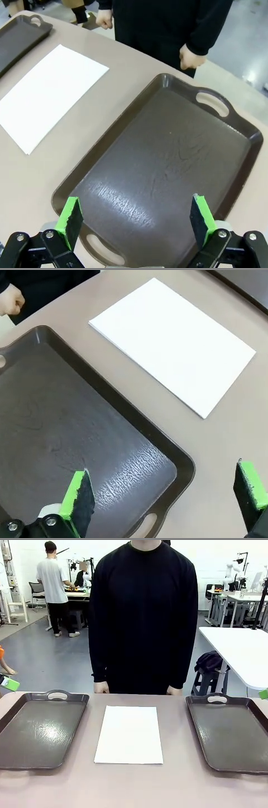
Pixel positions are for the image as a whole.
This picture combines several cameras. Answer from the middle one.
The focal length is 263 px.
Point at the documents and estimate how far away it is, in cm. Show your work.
Location: (173, 342)
Opposite edges: (123, 297), (230, 385)
Apparent size = sqrt((230 - 123)^2 + (385 - 297)^2) = 139 px
Actual size ≈ 29.6 cm
Depth = focal length * actual size / apparent size = 263 * 29.6 / 139 = 56.0 cm
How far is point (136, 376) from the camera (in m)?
0.48
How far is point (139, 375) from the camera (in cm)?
47.9
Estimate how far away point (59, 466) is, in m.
0.37
